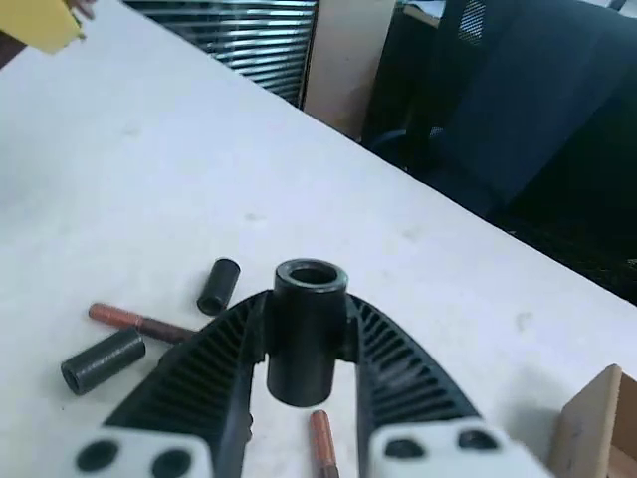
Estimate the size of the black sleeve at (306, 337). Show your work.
Actual span ≈ 4.2 cm
Edge pixels: (303, 406), (310, 259)
Span in the image = √((310 − 303)² + (406 − 259)²) = 147 px
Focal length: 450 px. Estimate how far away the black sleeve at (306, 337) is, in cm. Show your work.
Depth = focal length × actual span / span in the image = 450 × 4.2 / 147 = 12.9 cm
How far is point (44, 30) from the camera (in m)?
0.137
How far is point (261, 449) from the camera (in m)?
0.221
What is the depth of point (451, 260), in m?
0.408
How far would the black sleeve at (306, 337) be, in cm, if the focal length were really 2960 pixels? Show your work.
Depth = focal length × actual span / span in the image = 2960 × 4.2 / 147 = 84.6 cm
